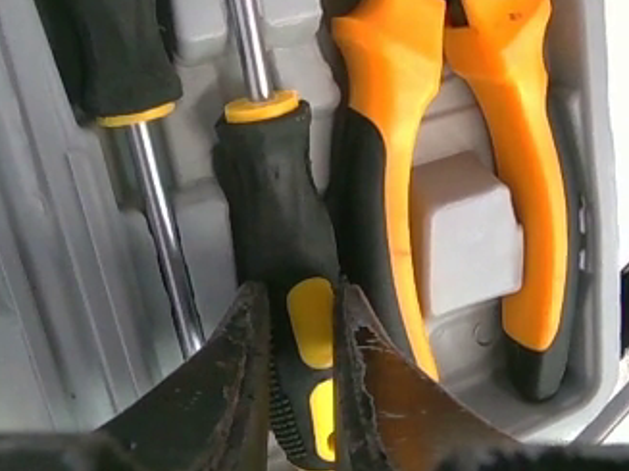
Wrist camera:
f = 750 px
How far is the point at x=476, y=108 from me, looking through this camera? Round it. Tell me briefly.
Depth: 17 centimeters.

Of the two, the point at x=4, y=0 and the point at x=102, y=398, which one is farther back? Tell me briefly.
Looks like the point at x=102, y=398.

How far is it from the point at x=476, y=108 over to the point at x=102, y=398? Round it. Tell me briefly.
I get 10 centimeters.

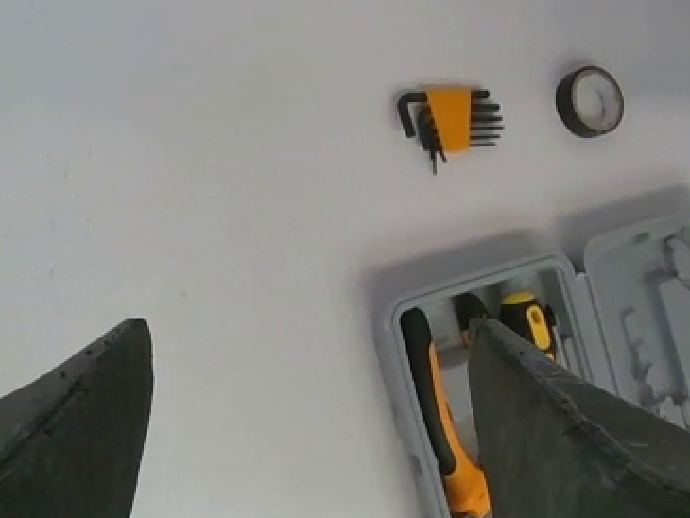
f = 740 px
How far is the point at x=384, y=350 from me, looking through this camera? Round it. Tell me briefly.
Depth: 37 centimeters.

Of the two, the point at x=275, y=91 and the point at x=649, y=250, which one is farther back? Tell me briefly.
Looks like the point at x=649, y=250.

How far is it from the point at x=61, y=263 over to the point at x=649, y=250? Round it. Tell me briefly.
I get 34 centimeters.

